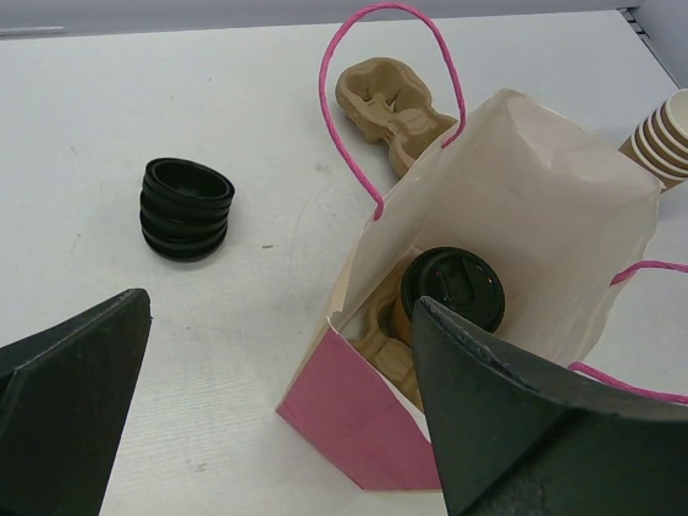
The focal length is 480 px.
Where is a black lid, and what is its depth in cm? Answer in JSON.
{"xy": [447, 274], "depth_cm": 40.4}
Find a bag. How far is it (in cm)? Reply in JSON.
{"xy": [521, 188], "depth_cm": 34.8}
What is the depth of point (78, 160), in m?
0.553
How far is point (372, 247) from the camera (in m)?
0.305
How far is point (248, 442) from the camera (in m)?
0.443
